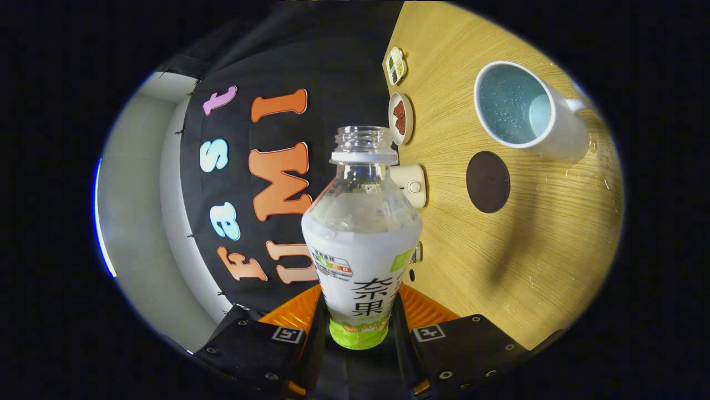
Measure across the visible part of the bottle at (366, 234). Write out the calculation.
True size ≈ 5.6 cm
Edge pixels: (309, 250), (421, 219)
Apparent size = sqrt((421 - 309)^2 + (250 - 219)^2) = 116 px
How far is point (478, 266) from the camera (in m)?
0.224
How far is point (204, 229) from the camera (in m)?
0.766
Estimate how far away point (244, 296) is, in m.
0.862
